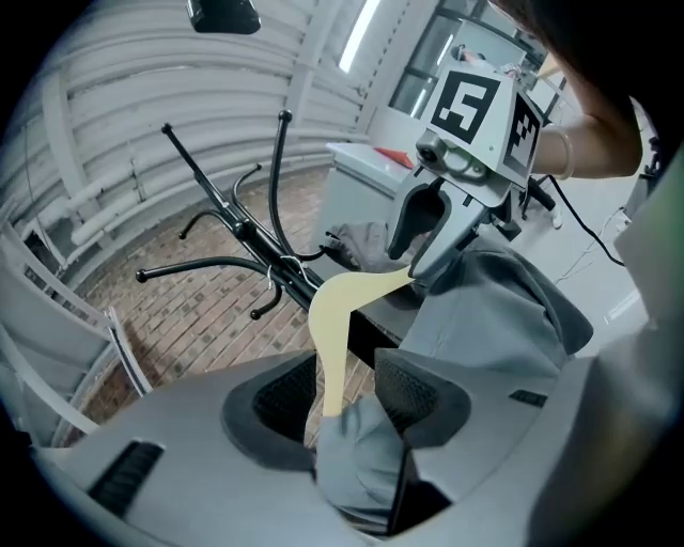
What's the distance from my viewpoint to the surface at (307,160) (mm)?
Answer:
1715mm
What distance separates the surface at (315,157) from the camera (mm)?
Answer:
1801mm
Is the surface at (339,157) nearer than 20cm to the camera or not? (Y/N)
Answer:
N
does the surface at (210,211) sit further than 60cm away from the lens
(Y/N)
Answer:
N
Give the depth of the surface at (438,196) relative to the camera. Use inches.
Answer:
5.8in
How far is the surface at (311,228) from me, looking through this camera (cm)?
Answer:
110.4cm
